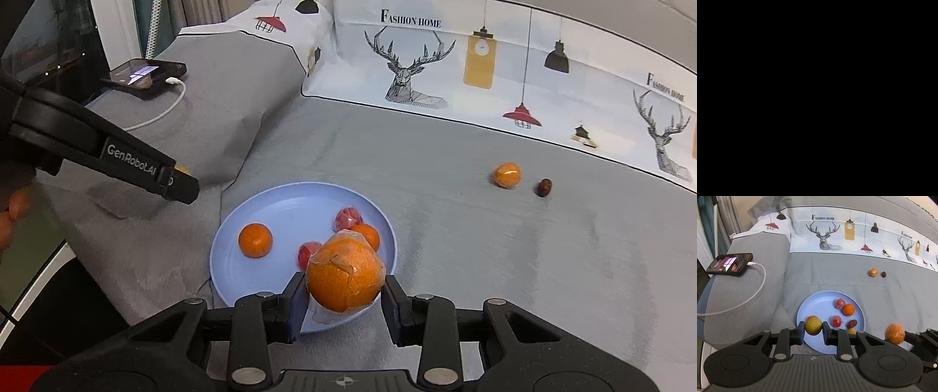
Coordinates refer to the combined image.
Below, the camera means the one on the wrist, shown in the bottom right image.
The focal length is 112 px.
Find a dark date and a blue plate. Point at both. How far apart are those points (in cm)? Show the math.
Dark date: pixel (883, 274), depth ≈ 43.7 cm
Blue plate: pixel (817, 301), depth ≈ 35.5 cm
Difference across the image ≈ 33.0 cm
Depth difference = 43.7 − 35.5 = 8.2 cm
Total distance = √(difference across the image² + depth difference²) = √(33.0² + 8.2²) = 34.0 cm
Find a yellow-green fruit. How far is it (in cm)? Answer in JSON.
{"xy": [813, 326], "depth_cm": 13.2}
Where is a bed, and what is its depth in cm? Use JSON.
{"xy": [892, 301], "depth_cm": 36.6}
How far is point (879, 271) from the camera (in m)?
0.462
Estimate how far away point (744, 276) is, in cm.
22.8
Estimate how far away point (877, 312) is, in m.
0.343
